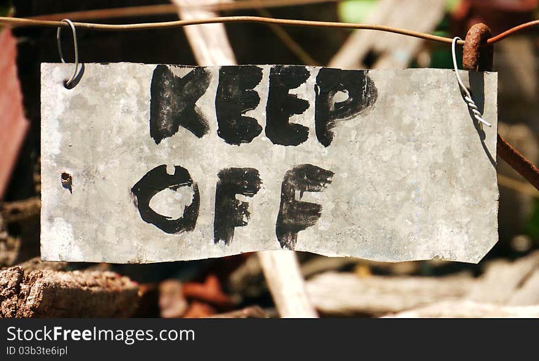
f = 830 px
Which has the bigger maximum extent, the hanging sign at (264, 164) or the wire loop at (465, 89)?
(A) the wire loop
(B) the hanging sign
B

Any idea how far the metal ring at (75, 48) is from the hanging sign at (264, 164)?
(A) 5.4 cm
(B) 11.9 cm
B

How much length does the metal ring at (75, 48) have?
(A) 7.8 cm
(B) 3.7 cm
B

